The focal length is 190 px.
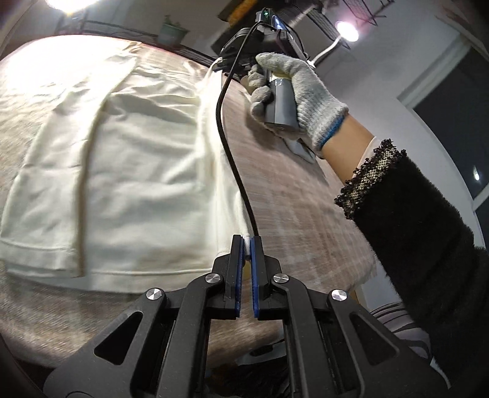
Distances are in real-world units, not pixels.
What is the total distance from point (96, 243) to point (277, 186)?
0.879 ft

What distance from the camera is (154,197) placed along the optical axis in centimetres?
16.1

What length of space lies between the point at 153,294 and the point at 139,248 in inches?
2.84

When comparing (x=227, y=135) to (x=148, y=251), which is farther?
(x=227, y=135)

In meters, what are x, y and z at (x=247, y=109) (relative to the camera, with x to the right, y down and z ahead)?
(0.005, -0.203, 0.425)

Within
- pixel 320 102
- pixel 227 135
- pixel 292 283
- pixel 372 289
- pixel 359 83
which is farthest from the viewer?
pixel 359 83

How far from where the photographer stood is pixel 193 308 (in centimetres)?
6.4

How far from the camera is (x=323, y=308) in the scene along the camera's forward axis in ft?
0.231

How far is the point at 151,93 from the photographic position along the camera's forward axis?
238mm

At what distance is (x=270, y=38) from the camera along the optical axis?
172mm

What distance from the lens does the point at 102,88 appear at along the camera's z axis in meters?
0.179

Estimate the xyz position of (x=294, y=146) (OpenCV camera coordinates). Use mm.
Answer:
(124, -118, 446)

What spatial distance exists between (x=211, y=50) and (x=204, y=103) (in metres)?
0.936

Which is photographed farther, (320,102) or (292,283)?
(320,102)

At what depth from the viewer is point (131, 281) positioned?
0.112 meters

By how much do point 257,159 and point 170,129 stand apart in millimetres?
152

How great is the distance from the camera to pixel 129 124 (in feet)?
0.601
